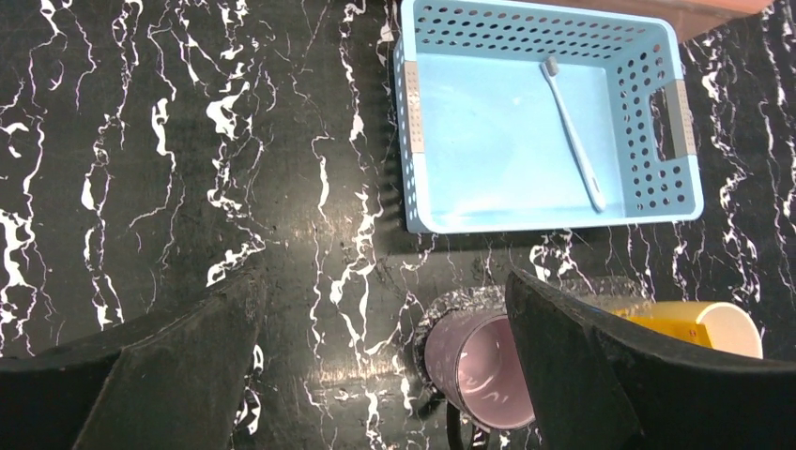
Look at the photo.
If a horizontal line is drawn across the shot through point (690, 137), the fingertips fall below it.
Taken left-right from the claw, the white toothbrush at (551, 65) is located 182 millimeters right.
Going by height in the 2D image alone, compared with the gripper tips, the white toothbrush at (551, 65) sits higher.
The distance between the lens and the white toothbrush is 451 millimeters.
